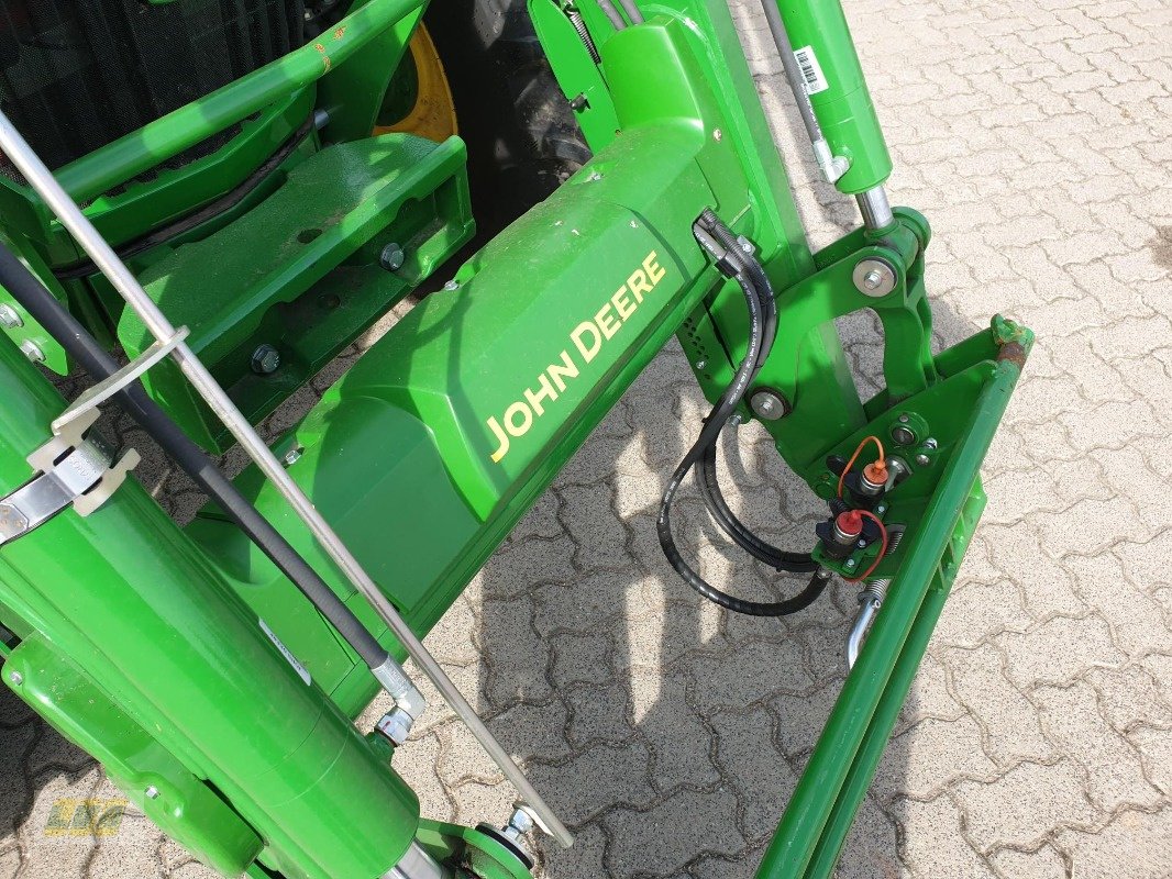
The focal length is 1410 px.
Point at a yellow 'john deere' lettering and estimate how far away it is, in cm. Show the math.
Location: (575, 356)
Opposite edges: (494, 459), (658, 256)
Apparent span = sqrt((658 - 494)^2 + (459 - 256)^2) = 261 px
True span: about 27.6 cm
Distance from the camera = focal length * true span / apparent span = 1410 * 27.6 / 261 = 149.1 cm
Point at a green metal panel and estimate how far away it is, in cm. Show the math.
Location: (502, 369)
Opposite edges: (287, 627), (714, 102)
Apparent span = sqrt((714 - 287)^2 + (627 - 102)^2) = 677 px
True span: about 69.6 cm
Distance from the camera = focal length * true span / apparent span = 1410 * 69.6 / 677 = 145.0 cm
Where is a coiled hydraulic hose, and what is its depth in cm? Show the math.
Location: (709, 440)
Opposite edges: (712, 214), (730, 609)
Apparent span = sqrt((730 - 712)^2 + (609 - 214)^2) = 395 px
True span: about 47.0 cm
Distance from the camera = focal length * true span / apparent span = 1410 * 47.0 / 395 = 167.8 cm
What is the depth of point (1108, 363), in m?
2.491
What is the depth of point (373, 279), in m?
1.814
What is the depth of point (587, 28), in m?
1.726
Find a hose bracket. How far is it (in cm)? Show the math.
Location: (118, 381)
Opposite edges: (53, 429), (188, 330)
Apparent span = sqrt((188 - 53)^2 + (429 - 330)^2) = 167 px
True span: about 11.7 cm
Distance from the camera = focal length * true span / apparent span = 1410 * 11.7 / 167 = 98.8 cm
